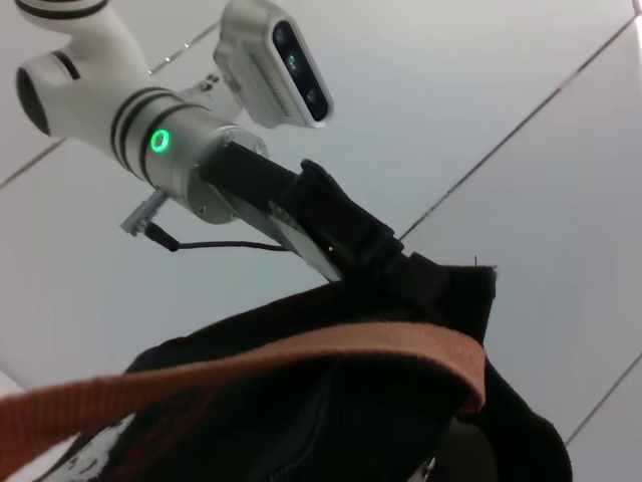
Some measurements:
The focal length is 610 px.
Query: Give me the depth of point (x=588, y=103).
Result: 85.5 centimetres or so.
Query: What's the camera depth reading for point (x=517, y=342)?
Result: It's roughly 64.1 centimetres from the lens.
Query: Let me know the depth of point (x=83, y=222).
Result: Around 68.2 centimetres.
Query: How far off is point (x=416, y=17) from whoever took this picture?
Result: 76.7 centimetres from the camera.
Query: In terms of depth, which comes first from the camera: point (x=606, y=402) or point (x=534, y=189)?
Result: Point (x=606, y=402) is closer.
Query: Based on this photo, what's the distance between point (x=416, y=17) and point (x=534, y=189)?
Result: 26.5 centimetres or so.
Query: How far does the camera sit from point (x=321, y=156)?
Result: Approximately 76.7 centimetres.
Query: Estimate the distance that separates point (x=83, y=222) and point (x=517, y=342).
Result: Around 48.9 centimetres, point to point.
